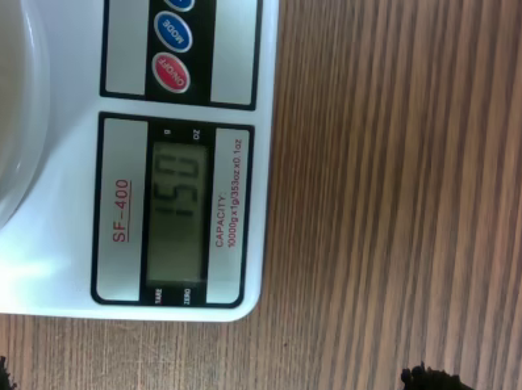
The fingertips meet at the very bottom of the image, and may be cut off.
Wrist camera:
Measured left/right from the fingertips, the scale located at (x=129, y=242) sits 1.2 in to the left.
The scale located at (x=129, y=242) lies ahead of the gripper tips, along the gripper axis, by 2.6 in.
